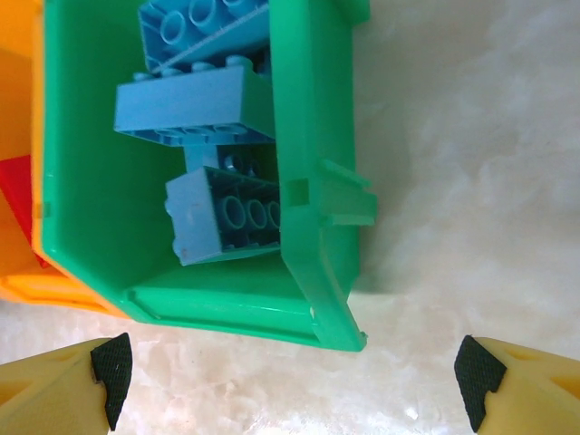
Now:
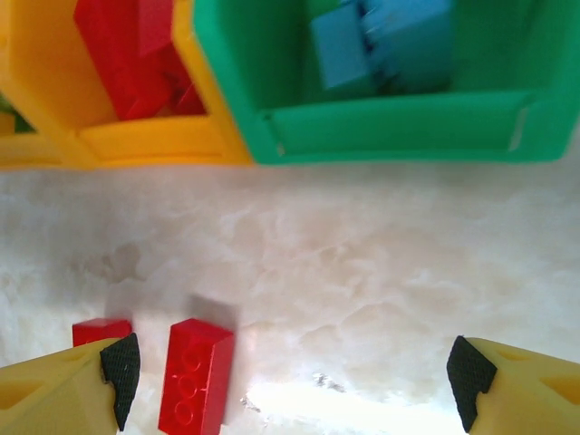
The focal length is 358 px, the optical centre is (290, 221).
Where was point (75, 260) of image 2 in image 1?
hidden
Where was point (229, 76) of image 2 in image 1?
[84, 275]
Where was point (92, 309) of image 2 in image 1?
hidden
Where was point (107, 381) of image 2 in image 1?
on the gripper
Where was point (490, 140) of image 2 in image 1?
[304, 333]
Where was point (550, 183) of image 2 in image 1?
[392, 345]
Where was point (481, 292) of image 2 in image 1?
out of view
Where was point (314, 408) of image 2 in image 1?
out of view
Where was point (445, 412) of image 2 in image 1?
out of view
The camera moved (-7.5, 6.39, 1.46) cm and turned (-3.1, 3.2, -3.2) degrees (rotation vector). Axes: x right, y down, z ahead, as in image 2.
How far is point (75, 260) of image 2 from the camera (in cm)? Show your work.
Match in image 1: hidden, so can't triangulate
Depth: about 27.2 cm
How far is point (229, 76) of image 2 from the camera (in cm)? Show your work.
Match in image 1: (84, 275)
Lens distortion: small
With the camera's turn undone = (84, 275) rotated by (3.1, -3.2, 3.2) degrees = (56, 244)
Shift in x = 56 - 229 = -173 px
Pixels from centre = 56 - 290 = -234 px
Depth = (focal length * move right - pixels from centre * move ahead) / shift = (358 * (-7.5) - (-234) * 1.46) / (-173) = (-2685 - (-341.64)) / (-173) = -2343.36 / (-173) = 13.5 cm
